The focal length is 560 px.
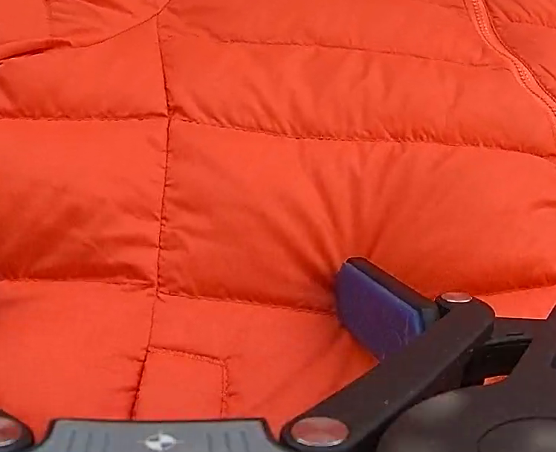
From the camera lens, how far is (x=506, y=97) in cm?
21.6

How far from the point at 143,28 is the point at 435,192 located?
0.136m

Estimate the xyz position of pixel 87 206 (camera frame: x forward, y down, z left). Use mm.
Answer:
(149, -5, 53)

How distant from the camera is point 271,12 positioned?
23.6cm

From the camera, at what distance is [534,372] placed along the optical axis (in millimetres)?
77

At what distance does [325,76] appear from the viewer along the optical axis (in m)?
0.205

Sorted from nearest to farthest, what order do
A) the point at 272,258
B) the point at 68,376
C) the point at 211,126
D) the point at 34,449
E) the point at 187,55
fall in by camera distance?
the point at 34,449 < the point at 68,376 < the point at 272,258 < the point at 211,126 < the point at 187,55

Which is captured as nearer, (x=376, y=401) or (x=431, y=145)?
(x=376, y=401)

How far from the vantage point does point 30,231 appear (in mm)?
140

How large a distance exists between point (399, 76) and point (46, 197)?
0.464ft

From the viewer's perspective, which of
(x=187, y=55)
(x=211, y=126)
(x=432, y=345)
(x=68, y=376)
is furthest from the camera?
(x=187, y=55)

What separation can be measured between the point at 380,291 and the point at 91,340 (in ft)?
0.217

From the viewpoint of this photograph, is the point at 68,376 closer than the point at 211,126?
Yes

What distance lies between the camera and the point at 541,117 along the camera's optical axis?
8.30 inches

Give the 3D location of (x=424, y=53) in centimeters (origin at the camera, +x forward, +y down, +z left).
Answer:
(23.0, -7.2, -6.6)

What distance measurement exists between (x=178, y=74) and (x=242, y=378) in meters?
0.120

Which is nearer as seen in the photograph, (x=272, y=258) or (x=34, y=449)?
(x=34, y=449)

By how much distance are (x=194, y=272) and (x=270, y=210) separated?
3.0 cm

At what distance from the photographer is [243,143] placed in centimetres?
17.4

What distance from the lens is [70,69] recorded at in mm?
184

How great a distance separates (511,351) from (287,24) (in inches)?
6.99

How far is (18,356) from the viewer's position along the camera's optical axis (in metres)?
0.115

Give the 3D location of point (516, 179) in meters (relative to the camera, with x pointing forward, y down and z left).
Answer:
(0.178, -0.013, -0.083)
